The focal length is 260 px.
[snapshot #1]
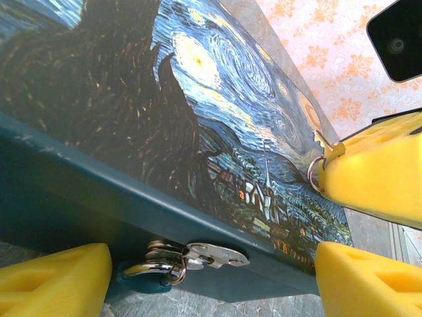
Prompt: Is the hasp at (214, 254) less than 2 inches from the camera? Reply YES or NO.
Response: NO.

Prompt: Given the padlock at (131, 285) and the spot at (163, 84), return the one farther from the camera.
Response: The padlock at (131, 285).

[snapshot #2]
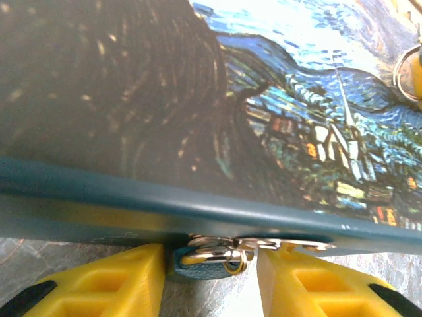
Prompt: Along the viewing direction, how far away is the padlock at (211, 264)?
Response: Roughly 3.2 inches.

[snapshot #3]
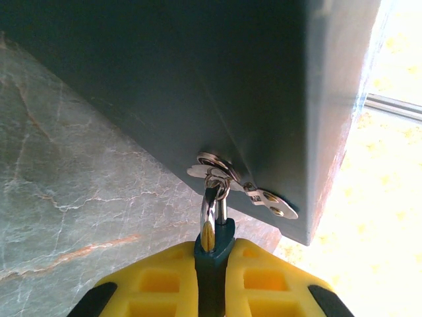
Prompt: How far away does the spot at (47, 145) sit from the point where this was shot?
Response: Roughly 3.8 inches.

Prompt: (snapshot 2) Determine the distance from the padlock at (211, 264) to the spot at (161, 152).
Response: Roughly 1.9 inches.

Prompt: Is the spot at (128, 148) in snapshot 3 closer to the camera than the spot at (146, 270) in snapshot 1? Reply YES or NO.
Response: NO.

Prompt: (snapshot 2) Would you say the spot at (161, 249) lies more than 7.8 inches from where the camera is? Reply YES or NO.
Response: NO.

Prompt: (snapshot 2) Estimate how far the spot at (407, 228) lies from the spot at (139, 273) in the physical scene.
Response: Roughly 2.8 inches.

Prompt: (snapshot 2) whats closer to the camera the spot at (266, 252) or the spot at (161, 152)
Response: The spot at (161, 152).

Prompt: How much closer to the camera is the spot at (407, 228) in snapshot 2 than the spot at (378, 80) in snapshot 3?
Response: 23.8 inches.

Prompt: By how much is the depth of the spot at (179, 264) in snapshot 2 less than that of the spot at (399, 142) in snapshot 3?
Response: 23.8 inches.

